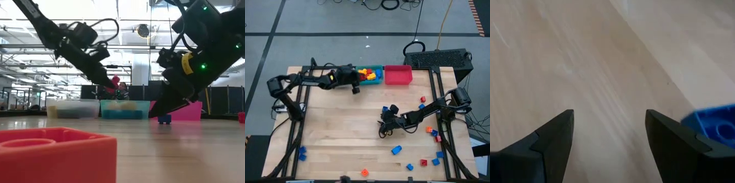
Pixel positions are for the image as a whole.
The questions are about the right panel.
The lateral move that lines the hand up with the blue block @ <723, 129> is 7.0 cm right.
